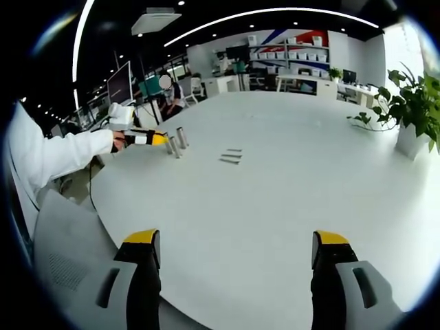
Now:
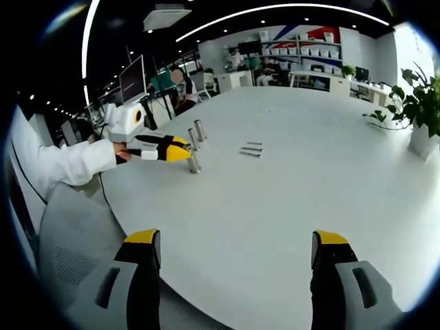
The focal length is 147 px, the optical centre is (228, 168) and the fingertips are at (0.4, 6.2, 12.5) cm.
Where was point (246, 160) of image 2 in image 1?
[226, 167]
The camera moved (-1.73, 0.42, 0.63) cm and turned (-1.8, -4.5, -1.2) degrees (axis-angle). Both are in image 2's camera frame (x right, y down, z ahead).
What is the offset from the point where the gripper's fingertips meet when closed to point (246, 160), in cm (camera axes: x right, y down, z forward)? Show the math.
Match in image 1: (226, 167)
Lens distortion: small
With the camera's turn undone = (226, 167) rotated by (1.8, 4.5, 1.2) degrees = (238, 162)
Disparity in x = 238 - 246 = -8 px, too small to triangulate
Depth by eye ≈ 31.7 cm
Right of the camera = (x - centre x) · depth / focal length = (246 - 228) · 31.7 / 147 = 3.9 cm
Down from the camera = (y - centre y) · depth / focal length = (160 - 168) · 31.7 / 147 = -1.7 cm
From the fingertips = (right, down, depth) - fingertips = (3.9, -1.7, 31.7) - (0.4, 6.2, 12.5) = (3.5, -7.9, 19.2) cm
Would closing now pinch that exact spot? no
